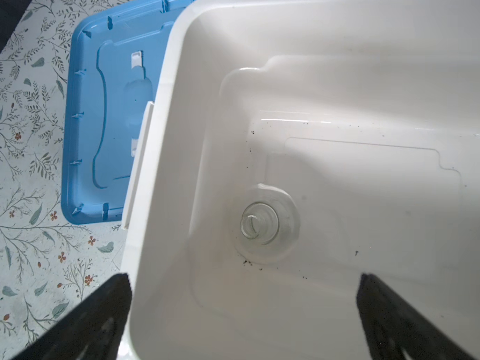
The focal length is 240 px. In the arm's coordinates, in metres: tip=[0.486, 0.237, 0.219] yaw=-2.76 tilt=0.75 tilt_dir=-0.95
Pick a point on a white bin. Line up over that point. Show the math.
White bin: pixel (398, 99)
Spot straight below the gripper: (278, 241)
Gap right in the image ~ 0.132 m
Gap up in the image ~ 0.136 m
Image right, in the arm's axes = (cos(yaw), sin(yaw)) = (cos(-2.76), sin(-2.76)) = (-0.928, -0.372)
Image up, in the arm's axes = (-sin(yaw), cos(yaw)) = (0.372, -0.928)
Move = gap right * image right + gap up * image up = 0.132 * (-0.928, -0.372) + 0.136 * (0.372, -0.928) = (-0.072, -0.175) m
Goal = tip + move = (0.486, 0.237) + (-0.072, -0.175) = (0.414, 0.062) m
Distance to move = sqrt((-0.072)**2 + (-0.175)**2) = 0.189 m
Lined up already (within 0.02 m)? 0.189 >= 0.02, so no
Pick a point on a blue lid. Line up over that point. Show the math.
Blue lid: pixel (120, 38)
Spot straight below the gripper: (278, 241)
Gap right in the image ~ -0.253 m
Gap up in the image ~ 0.303 m
Image right, in the arm's axes = (cos(yaw), sin(yaw)) = (cos(-2.76), sin(-2.76)) = (-0.928, -0.372)
Image up, in the arm's axes = (-sin(yaw), cos(yaw)) = (0.372, -0.928)
Move = gap right * image right + gap up * image up = -0.253 * (-0.928, -0.372) + 0.303 * (0.372, -0.928) = (0.348, -0.187) m
Goal = tip + move = (0.486, 0.237) + (0.348, -0.187) = (0.834, 0.050) m
Distance to move = sqrt(0.348**2 + (-0.187)**2) = 0.395 m
Lined up already (within 0.02 m)? 0.395 >= 0.02, so no
